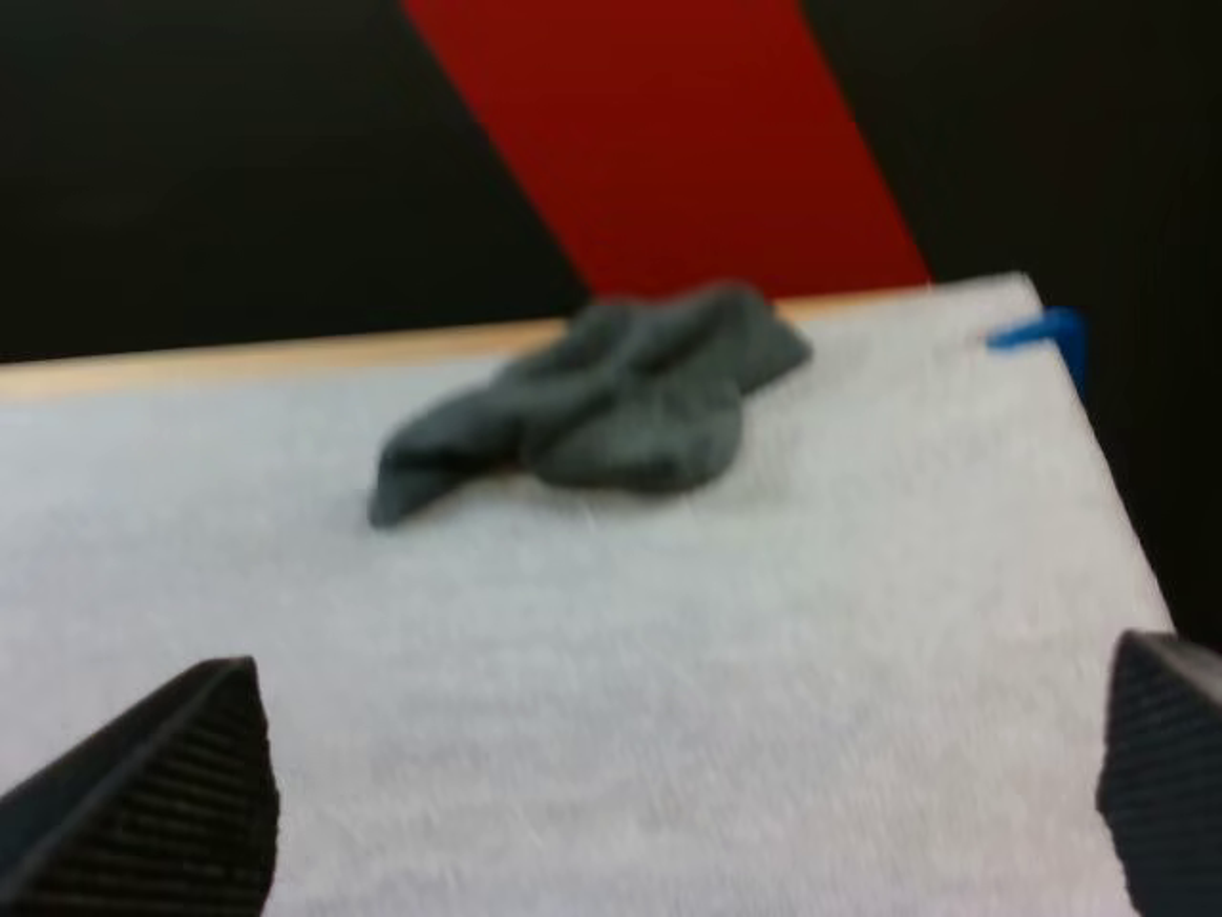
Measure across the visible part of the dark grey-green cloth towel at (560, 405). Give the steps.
Real span ≈ 21.9 cm
Edge pixels: (397, 428), (777, 376)
Apparent span = sqrt((777 - 397)^2 + (428 - 376)^2) = 384 px
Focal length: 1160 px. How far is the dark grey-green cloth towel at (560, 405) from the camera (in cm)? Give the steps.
Distance = focal length * real span / apparent span = 1160 * 21.9 / 384 = 66.2 cm
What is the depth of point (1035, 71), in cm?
87.8
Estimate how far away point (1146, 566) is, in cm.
51.5
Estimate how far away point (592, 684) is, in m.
0.50
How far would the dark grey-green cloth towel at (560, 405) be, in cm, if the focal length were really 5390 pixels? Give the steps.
Distance = focal length * real span / apparent span = 5390 * 21.9 / 384 = 307.4 cm
